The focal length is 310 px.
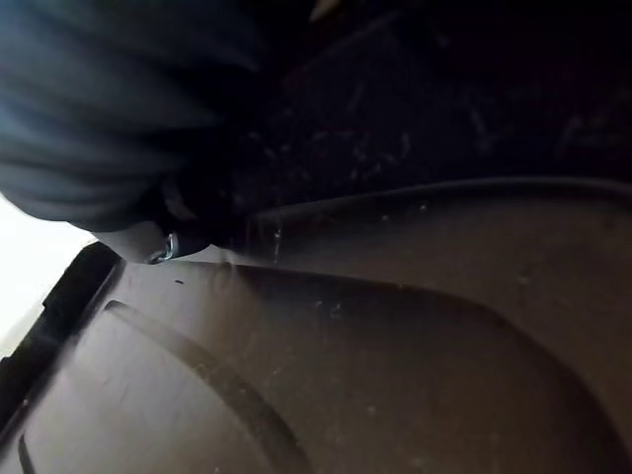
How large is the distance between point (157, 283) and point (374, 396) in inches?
4.30

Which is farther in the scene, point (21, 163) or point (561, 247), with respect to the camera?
point (21, 163)

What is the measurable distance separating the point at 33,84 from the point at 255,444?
0.083m

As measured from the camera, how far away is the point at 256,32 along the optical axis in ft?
0.197

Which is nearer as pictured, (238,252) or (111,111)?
(111,111)

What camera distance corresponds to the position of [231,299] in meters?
0.097

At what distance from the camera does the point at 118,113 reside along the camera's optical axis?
6.2 cm

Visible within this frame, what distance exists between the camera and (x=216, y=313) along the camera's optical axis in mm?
99

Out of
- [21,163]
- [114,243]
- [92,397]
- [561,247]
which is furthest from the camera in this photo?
[92,397]

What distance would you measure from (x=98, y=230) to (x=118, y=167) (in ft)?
0.098

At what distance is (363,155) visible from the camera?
0.066 meters

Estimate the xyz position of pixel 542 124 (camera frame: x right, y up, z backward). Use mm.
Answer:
(36, 19, -46)

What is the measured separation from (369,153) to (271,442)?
0.065m

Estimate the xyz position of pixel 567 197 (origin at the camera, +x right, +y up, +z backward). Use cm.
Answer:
(4.1, 0.8, -4.8)

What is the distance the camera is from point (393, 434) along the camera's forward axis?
0.051 metres

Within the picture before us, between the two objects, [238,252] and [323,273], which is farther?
[238,252]

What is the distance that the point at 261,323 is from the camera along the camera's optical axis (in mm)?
83

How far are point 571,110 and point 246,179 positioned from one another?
7.0cm

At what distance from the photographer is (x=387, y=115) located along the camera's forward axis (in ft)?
0.193

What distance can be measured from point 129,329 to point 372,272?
0.381 ft

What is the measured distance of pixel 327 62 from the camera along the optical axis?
0.200ft

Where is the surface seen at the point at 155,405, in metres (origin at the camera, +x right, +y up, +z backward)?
(-0.047, -0.049, -0.100)

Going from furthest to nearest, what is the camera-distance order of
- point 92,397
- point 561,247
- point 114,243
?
1. point 92,397
2. point 114,243
3. point 561,247
